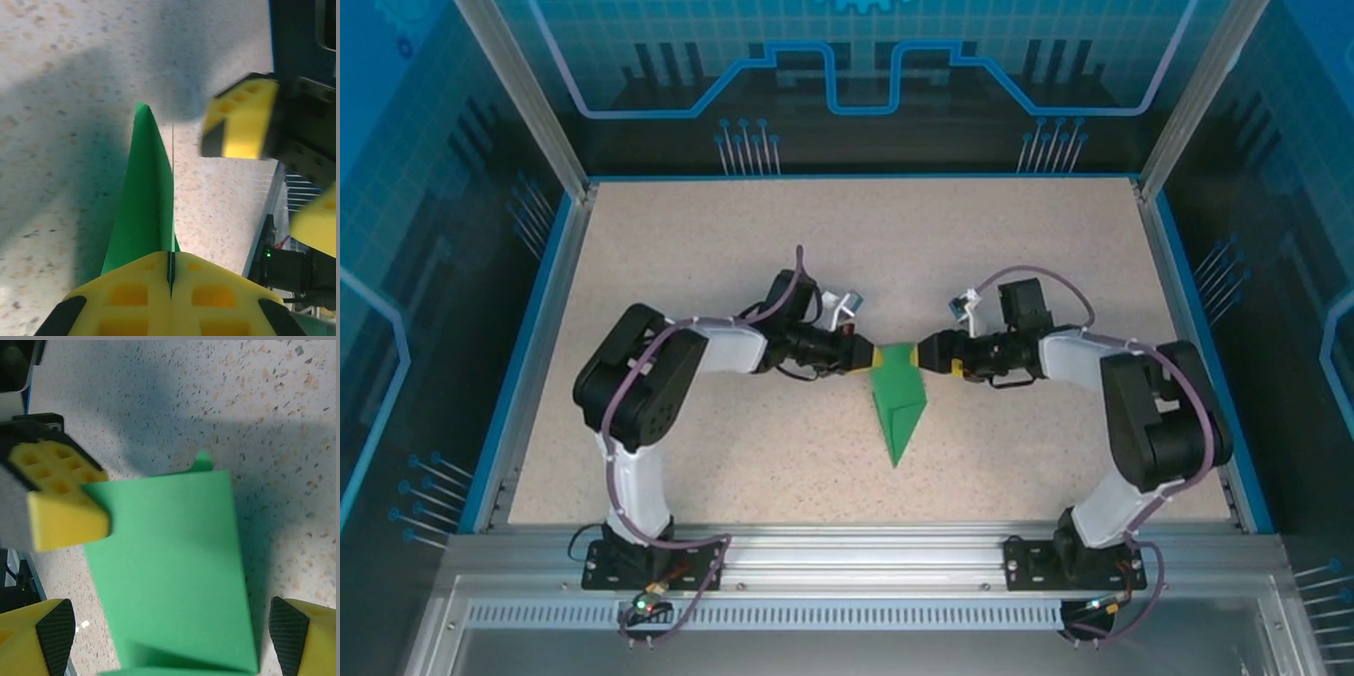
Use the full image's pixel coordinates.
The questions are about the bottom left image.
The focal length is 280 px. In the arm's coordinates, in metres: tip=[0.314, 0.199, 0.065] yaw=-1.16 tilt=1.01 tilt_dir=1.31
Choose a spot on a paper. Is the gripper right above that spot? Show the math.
Paper: pixel (173, 578)
Going straight down, the gripper lands at: (242, 596)
Gap right in the image ≈ -0.029 m
Gap up in the image ≈ 0.006 m
Image right, in the arm's axes = (cos(yaw), sin(yaw)) = (cos(-1.16), sin(-1.16)) = (0.399, -0.917)
Image up, in the arm's axes = (-sin(yaw), cos(yaw)) = (0.917, 0.399)
Move = gap right * image right + gap up * image up = -0.029 * (0.399, -0.917) + 0.006 * (0.917, 0.399) = (-0.006, 0.029) m
Goal = tip + move = (0.314, 0.199) + (-0.006, 0.029) = (0.308, 0.228) m
Distance to move = sqrt((-0.006)^2 + 0.029^2) = 0.030 m
Lined up (within 0.02 m)? 0.030 >= 0.02, so no
